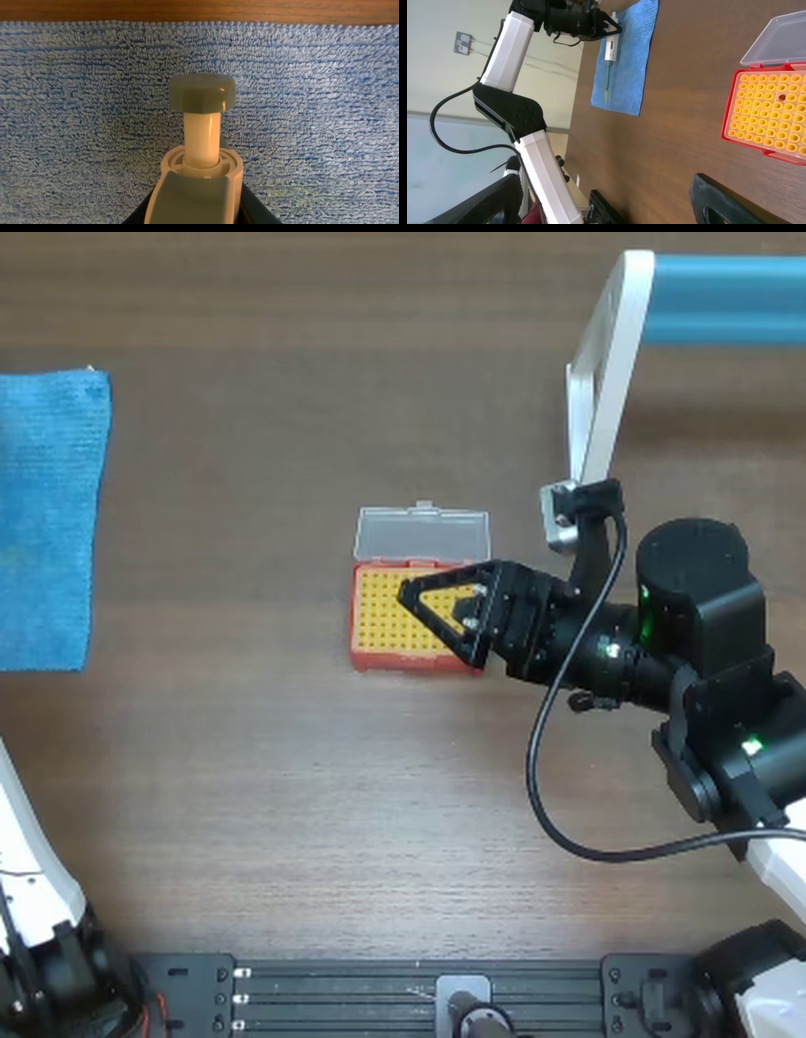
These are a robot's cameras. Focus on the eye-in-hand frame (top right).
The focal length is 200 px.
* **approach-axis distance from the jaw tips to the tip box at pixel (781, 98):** 11.1 centimeters.
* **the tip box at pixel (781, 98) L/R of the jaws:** Right.
